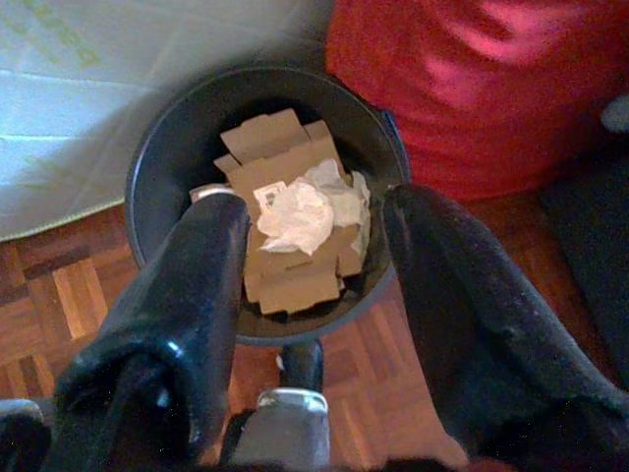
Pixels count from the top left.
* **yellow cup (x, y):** No yellow cup visible.
* **viewer distance to the dark round waste bin at (156,147) (cm):** 39.7
* **range the crumpled white tissue at (300,211) to the spot at pixel (233,214) (cm):** 37.2
